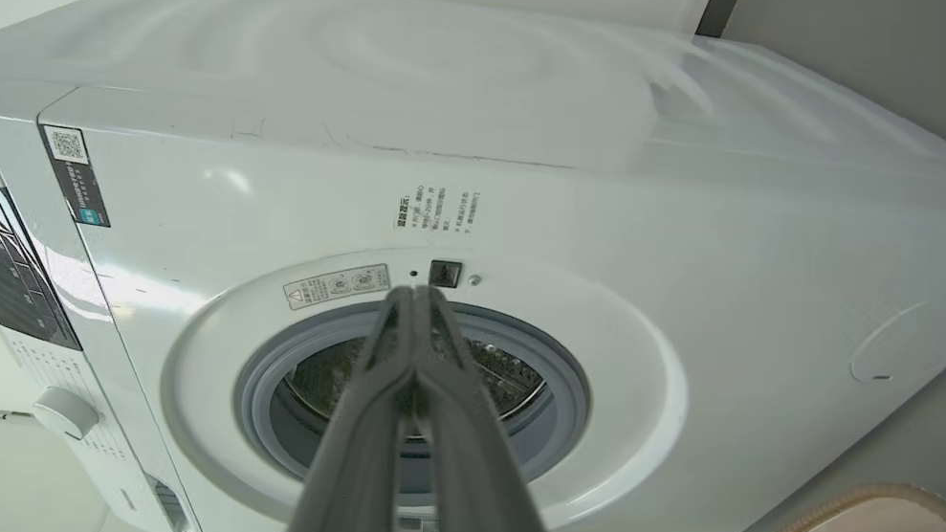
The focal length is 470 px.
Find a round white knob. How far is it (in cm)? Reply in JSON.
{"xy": [64, 413], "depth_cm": 42.4}
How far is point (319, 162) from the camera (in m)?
0.267
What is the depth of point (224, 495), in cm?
53.4
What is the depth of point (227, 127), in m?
0.266
